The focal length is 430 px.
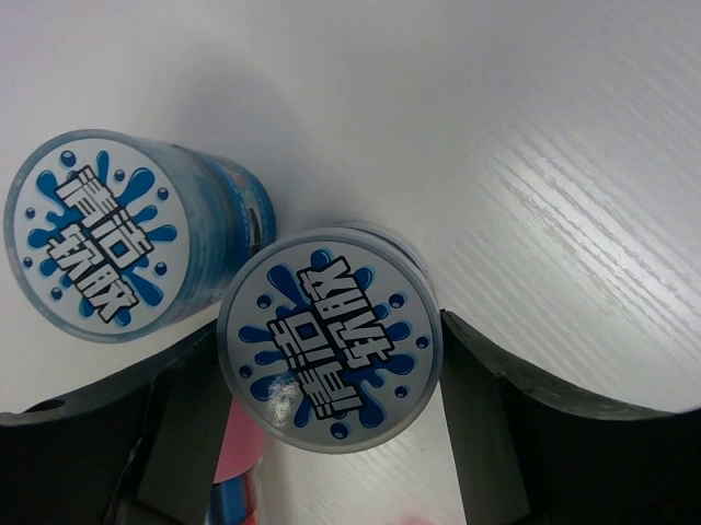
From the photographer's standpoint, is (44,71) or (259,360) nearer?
(259,360)

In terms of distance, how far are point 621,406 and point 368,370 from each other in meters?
0.063

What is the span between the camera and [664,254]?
16.7cm

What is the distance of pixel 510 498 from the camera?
7.6 centimetres

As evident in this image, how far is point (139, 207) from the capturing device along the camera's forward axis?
12.2 cm

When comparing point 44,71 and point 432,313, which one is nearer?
point 432,313

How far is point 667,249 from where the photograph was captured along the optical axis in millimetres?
166

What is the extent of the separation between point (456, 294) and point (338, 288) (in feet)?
0.258

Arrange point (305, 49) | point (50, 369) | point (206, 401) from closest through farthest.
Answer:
point (206, 401) < point (305, 49) < point (50, 369)

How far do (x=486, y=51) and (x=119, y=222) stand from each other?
14.5cm

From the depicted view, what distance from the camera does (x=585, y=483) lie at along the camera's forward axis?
0.182 feet

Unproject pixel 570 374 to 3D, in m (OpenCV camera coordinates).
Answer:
(0.090, 0.045, 0.177)

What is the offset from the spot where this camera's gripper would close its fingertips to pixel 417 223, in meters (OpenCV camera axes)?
(0.032, -0.037, 0.030)

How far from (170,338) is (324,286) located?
119 mm

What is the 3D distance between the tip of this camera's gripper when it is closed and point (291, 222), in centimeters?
5.7

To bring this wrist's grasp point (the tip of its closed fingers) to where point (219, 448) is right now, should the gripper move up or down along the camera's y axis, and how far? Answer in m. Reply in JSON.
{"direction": "down", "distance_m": 0.032}

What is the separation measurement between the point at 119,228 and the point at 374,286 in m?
0.075

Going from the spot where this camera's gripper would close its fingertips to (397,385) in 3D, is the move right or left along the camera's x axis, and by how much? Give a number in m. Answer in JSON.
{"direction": "right", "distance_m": 0.017}

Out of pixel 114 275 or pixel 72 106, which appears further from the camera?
pixel 72 106

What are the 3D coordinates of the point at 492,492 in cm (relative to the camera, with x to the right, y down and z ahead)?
(2.8, 4.6, 8.6)

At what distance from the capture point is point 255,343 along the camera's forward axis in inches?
4.78

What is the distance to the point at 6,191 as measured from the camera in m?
0.206

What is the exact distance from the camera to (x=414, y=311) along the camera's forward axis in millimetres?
116

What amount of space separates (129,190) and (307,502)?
16.1cm

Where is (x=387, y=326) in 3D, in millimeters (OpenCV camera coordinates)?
(9, 16, 117)

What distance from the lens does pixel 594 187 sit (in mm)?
167

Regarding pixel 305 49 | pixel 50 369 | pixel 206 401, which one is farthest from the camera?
pixel 50 369
